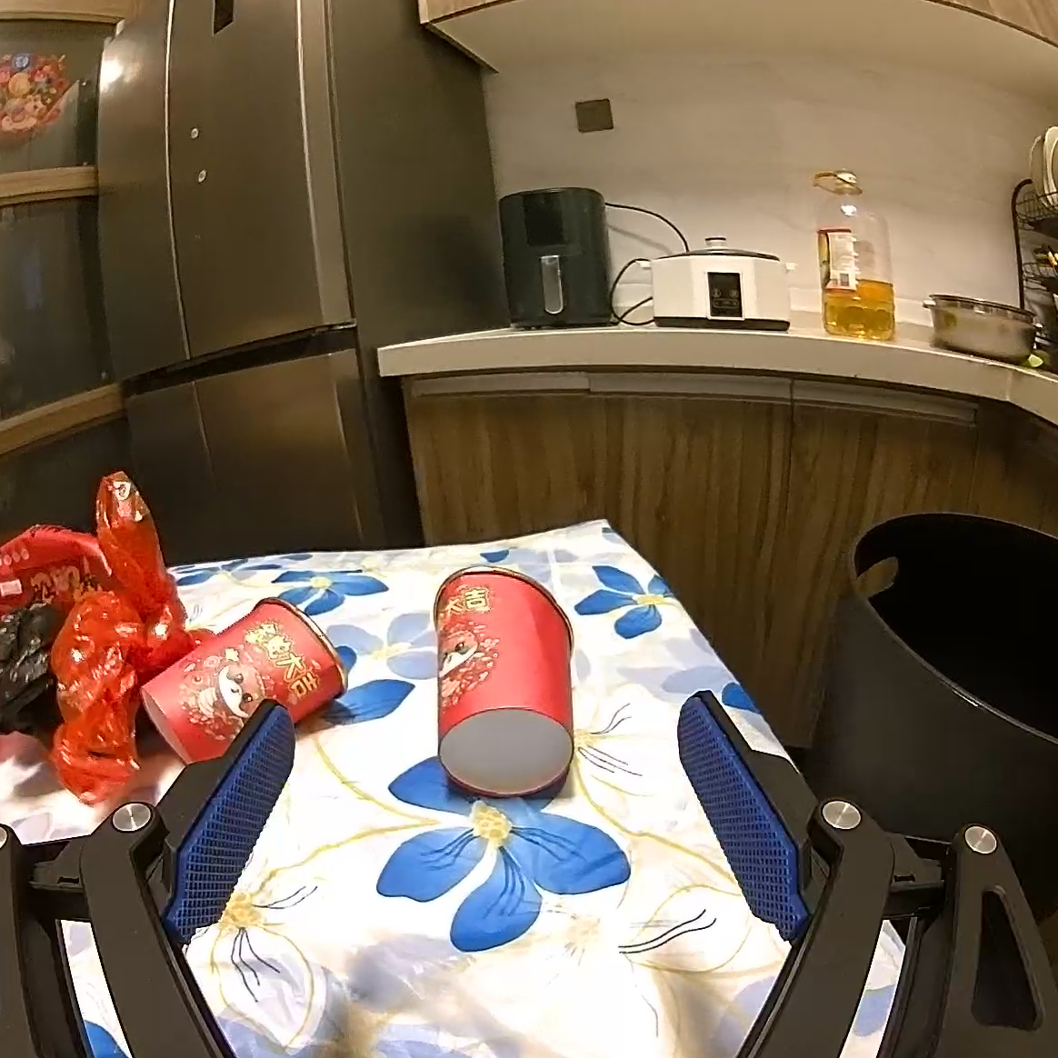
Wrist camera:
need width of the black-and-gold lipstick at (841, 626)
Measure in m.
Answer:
No black-and-gold lipstick in view.
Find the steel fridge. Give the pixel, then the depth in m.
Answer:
(276, 254), 0.729 meters
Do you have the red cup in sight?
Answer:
Yes.
